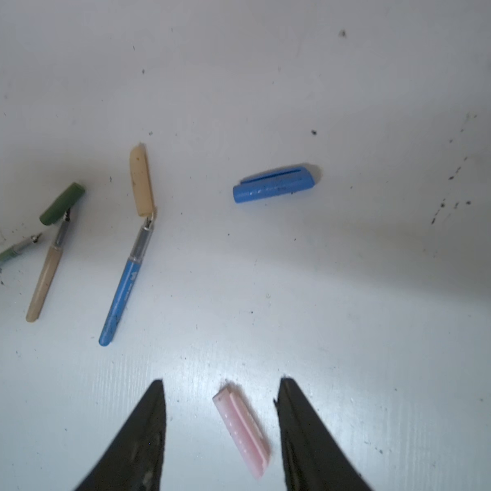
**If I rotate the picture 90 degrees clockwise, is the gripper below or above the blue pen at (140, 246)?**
Below.

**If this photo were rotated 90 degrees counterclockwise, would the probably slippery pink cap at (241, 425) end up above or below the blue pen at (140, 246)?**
Above.

